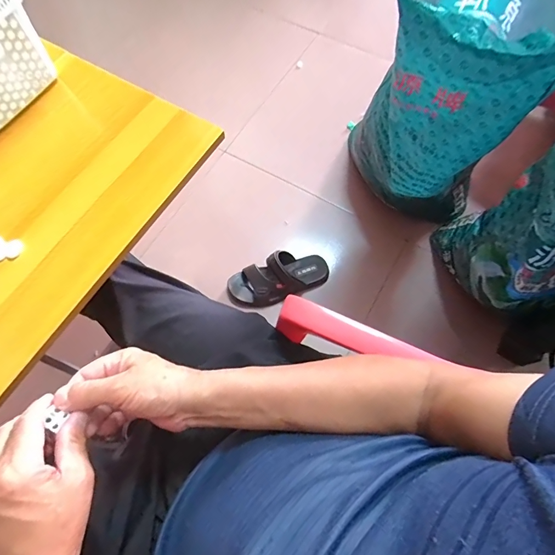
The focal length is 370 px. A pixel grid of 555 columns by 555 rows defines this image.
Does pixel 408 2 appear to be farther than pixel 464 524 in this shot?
Yes

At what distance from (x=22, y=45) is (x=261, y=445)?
0.572m

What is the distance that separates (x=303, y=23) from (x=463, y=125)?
3.377 feet

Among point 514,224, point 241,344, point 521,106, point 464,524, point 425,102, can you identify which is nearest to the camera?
point 464,524

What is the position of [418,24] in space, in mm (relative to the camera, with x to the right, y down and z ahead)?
(189, -340, 497)

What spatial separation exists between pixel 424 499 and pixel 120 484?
33.0 cm

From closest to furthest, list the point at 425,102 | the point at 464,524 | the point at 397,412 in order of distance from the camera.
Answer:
1. the point at 464,524
2. the point at 397,412
3. the point at 425,102

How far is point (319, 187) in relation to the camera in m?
1.022

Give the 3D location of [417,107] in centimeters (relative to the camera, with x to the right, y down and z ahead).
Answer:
(24.0, -29.3, 63.4)

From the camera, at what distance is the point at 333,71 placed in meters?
1.127

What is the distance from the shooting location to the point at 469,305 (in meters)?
0.867

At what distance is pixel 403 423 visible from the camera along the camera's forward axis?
0.342m

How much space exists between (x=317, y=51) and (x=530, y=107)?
880 millimetres

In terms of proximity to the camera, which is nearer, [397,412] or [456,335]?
[397,412]

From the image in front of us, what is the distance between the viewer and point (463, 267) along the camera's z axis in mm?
855

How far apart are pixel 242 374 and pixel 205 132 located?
0.338m

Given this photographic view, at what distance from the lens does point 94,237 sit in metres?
0.468

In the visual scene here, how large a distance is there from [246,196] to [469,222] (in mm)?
579

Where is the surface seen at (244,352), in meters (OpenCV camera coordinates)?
(-0.042, 0.096, 0.471)

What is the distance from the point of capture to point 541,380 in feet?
0.825

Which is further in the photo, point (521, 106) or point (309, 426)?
point (521, 106)

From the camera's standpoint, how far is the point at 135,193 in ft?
1.635

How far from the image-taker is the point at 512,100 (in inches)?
21.61
